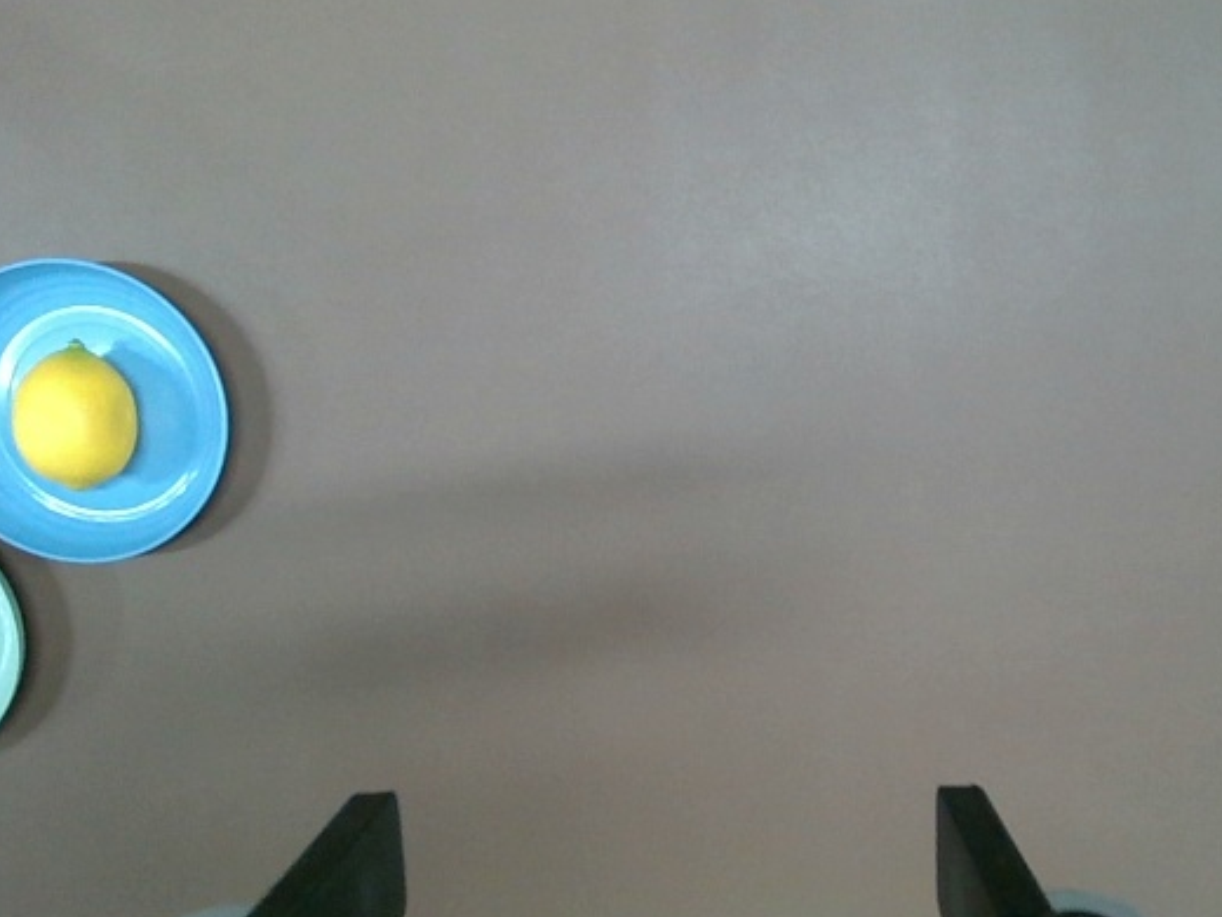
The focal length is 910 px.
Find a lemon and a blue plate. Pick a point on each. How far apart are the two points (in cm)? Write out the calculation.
Lemon: pixel (76, 424), depth ≈ 55.2 cm
Blue plate: pixel (34, 306), depth ≈ 58.5 cm
Difference across the image ≈ 9.4 cm
Depth difference = 58.5 - 55.2 = 3.3 cm
Straight-line distance = √(difference across the image² + depth difference²) = √(9.4² + 3.3²) = 10.0 cm
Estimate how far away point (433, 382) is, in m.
0.609
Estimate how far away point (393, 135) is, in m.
0.583
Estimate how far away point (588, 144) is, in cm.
58.5
